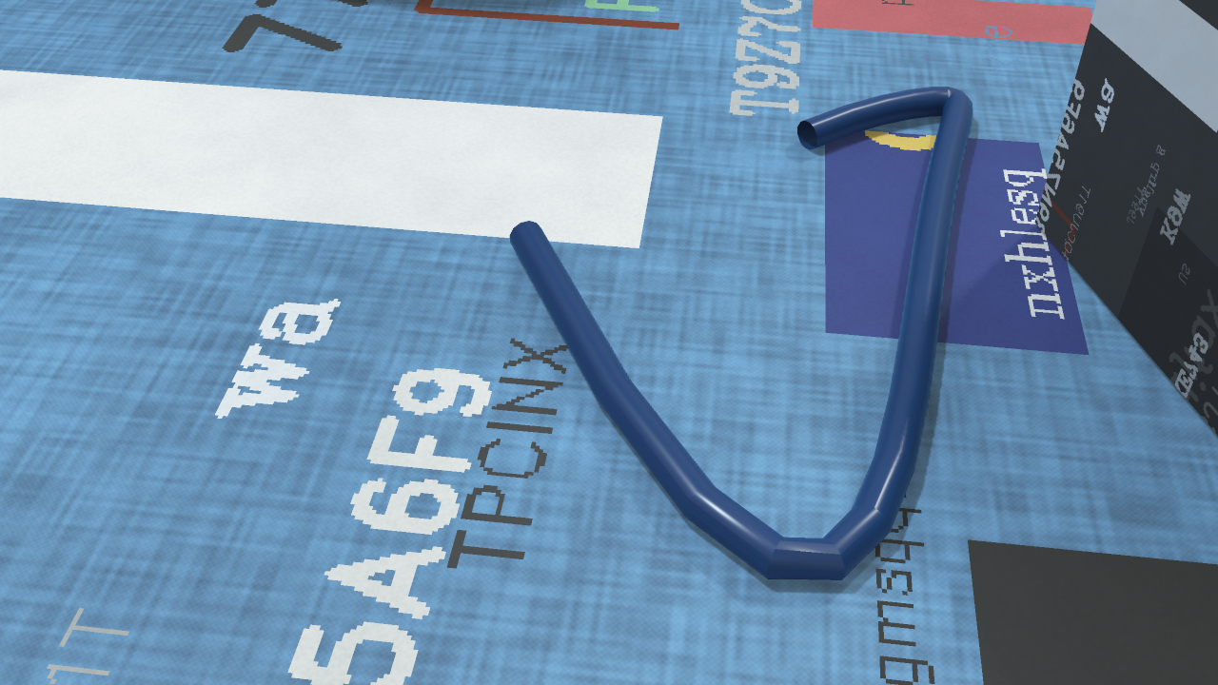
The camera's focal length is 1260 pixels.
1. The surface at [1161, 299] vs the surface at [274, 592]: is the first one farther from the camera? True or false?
true
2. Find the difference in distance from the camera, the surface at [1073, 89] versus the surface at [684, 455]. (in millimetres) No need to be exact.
34 mm
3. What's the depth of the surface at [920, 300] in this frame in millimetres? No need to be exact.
213 mm
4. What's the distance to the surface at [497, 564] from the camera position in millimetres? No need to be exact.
178 mm
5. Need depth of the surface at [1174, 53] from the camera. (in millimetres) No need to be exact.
192 mm
